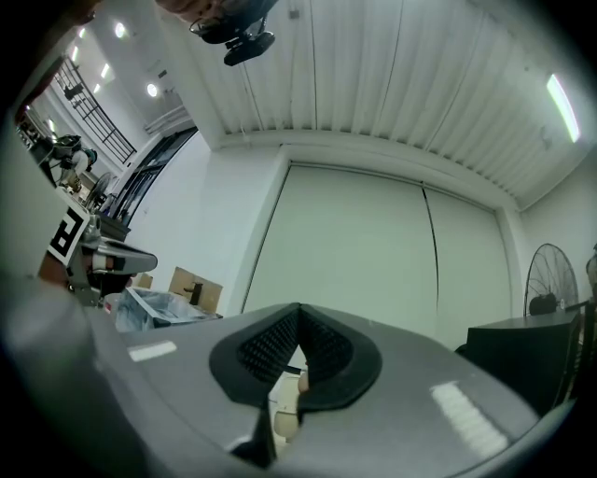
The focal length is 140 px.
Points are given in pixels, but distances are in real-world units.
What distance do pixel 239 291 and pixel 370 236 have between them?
124.3cm

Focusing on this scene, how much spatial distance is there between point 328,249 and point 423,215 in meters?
1.180

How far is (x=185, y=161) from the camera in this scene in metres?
1.832

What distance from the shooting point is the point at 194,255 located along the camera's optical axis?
109.0 cm

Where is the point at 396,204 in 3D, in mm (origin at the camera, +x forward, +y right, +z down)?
(1335, 1059, -356)

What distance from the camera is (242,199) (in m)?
1.284

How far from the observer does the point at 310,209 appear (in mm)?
1404

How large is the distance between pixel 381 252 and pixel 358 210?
47.4 centimetres

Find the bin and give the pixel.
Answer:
(281, 423)

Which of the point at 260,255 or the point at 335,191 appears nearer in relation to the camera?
the point at 260,255

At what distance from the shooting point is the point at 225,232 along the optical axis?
45.25 inches

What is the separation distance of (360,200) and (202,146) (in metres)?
2.727

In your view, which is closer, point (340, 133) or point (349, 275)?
point (349, 275)

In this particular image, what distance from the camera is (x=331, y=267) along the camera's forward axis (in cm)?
115.4

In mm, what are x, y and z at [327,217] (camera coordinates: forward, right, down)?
(1347, 275, -191)

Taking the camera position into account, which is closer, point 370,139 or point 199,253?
point 199,253

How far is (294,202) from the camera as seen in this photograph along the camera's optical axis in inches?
57.54

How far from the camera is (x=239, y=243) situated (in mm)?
1095
